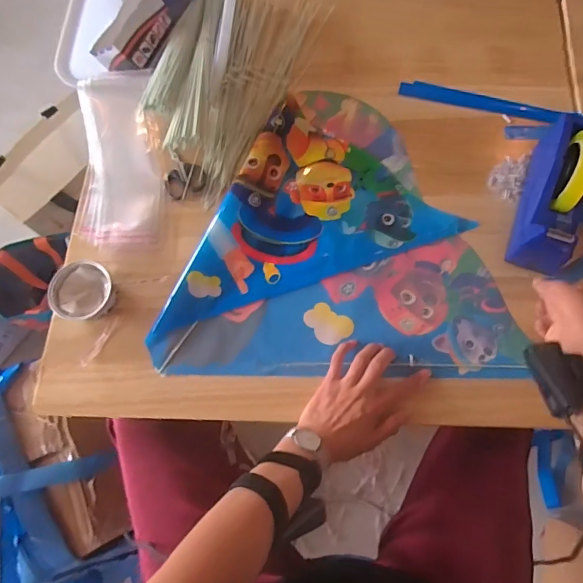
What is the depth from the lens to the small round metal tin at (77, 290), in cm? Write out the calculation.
Edge pixels: (47, 294), (115, 295)
True span across the view ~ 9.4 cm
Span in pixels = sqrt((115 - 47)**2 + (295 - 294)**2) = 68 px
Focal length ~ 440 px
Depth = focal length * true span / span in pixels = 440 * 9.4 / 68 = 60.8 cm
